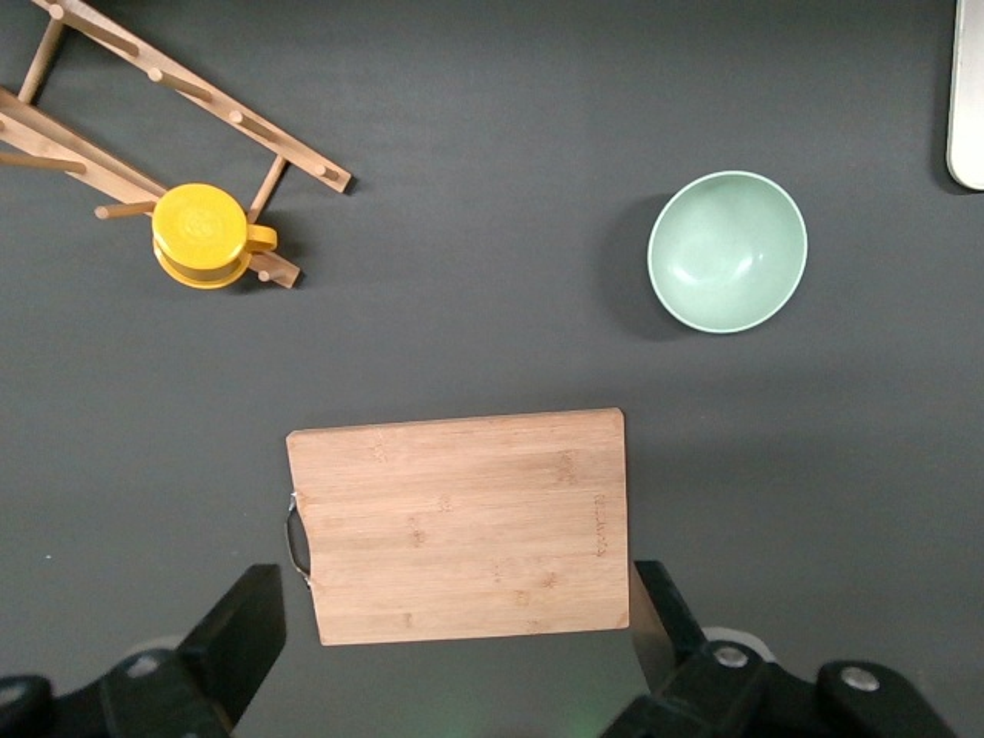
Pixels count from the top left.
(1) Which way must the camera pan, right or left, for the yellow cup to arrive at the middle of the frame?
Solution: left
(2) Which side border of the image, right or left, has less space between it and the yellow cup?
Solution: left
